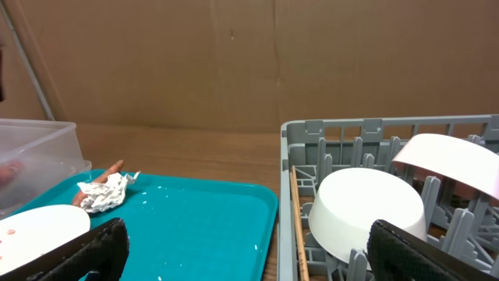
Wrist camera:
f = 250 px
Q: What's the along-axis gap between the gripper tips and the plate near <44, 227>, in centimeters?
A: 20.9 cm.
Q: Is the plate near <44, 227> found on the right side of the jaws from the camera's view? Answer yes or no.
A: no
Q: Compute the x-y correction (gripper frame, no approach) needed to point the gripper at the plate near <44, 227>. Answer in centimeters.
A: Left by 30.2 cm, then down by 20.1 cm.
